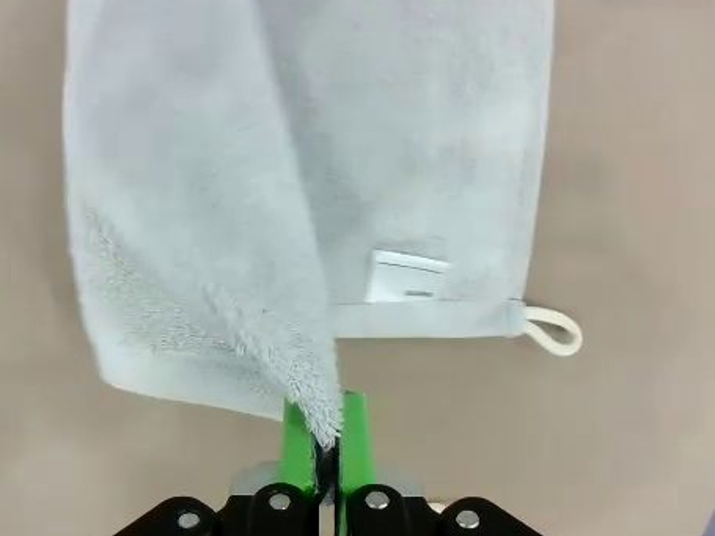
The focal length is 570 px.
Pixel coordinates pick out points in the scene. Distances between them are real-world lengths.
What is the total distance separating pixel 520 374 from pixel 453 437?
46mm

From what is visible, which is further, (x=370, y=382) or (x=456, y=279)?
(x=370, y=382)

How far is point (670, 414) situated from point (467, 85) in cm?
23.9

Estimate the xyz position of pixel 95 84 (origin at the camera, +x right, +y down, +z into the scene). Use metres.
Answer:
(-0.081, -0.058, 0.158)

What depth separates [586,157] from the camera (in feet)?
0.783

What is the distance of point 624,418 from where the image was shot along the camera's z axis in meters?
0.296

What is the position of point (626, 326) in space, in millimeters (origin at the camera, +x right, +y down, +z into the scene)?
(140, 30, 273)

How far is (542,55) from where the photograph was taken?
0.213 m

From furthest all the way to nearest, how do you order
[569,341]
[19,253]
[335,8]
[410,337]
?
1. [569,341]
2. [410,337]
3. [19,253]
4. [335,8]

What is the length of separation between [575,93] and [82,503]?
0.308m

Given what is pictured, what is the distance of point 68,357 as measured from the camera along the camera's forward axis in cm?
22.6

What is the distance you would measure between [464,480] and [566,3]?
0.782 ft

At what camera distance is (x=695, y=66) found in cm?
23.4

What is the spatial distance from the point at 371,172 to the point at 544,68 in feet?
0.283

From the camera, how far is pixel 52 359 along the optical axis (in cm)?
22.5

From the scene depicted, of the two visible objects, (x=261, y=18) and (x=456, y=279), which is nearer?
(x=261, y=18)

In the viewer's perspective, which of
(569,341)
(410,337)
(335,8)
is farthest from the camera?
(569,341)

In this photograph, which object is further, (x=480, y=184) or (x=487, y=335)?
(x=487, y=335)

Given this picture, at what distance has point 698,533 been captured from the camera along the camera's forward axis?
36.5 centimetres

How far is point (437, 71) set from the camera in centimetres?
19.8

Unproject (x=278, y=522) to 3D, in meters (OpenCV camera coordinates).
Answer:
(-0.014, 0.046, 0.095)

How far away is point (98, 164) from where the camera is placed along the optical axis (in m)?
0.159

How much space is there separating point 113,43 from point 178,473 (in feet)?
0.646
